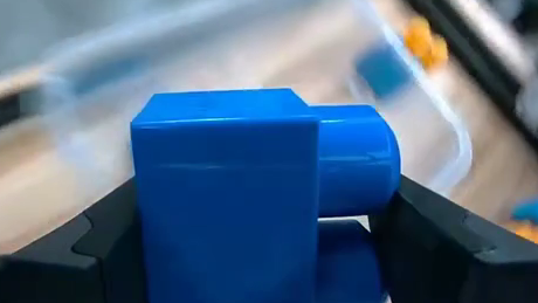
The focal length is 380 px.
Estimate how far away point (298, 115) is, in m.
0.074
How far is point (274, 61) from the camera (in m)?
0.444
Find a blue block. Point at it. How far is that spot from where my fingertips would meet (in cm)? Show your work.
Where the fingertips would meet: at (263, 186), depth ≈ 11.0 cm
Blue block: at (223, 144), depth ≈ 7.3 cm
Ahead = object depth − fingertip depth = 7.3 − 11.0 = -3.7 cm
Right of the fingertips ≈ -1.1 cm
Down from the fingertips ≈ -1.4 cm
Distance = √(ahead² + right² + down²) = √((-3.7)² + (-1.1)² + (-1.4)²) = 4.1 cm
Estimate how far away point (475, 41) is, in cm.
59.1
